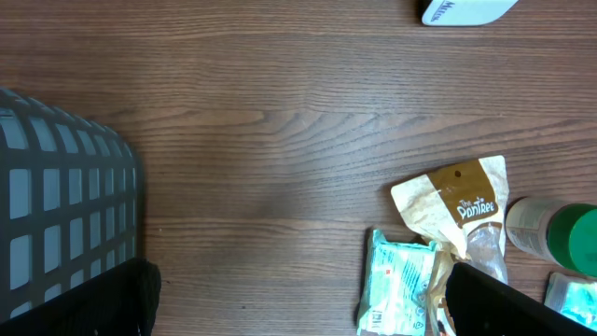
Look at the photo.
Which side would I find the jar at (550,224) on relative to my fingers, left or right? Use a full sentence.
For alignment with the jar at (550,224), the direction of travel is right.

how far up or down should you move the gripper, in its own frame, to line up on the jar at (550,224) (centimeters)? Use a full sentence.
In the tool frame, the vertical correction needed to align with the jar at (550,224) is 10.7 centimeters down.

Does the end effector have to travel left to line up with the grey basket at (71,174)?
yes

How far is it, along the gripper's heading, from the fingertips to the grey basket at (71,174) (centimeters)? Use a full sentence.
Counting only the direction the gripper points, the grey basket at (71,174) is ahead of the jaw tips by 10.4 centimeters.

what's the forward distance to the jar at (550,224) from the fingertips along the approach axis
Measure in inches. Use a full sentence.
The gripper's remaining advance to be level with the jar at (550,224) is 6.7 inches.

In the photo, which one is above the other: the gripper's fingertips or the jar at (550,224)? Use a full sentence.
The jar at (550,224) appears above the gripper's fingertips in the photo.

